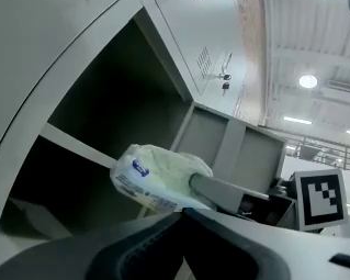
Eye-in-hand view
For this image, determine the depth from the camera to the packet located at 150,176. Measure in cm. 21.2cm
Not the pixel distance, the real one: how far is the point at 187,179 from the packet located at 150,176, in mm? 52mm
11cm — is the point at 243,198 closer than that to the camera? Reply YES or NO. NO
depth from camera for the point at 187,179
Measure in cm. 23.1cm
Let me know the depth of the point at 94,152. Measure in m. 0.269m
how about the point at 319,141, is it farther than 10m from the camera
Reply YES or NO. NO
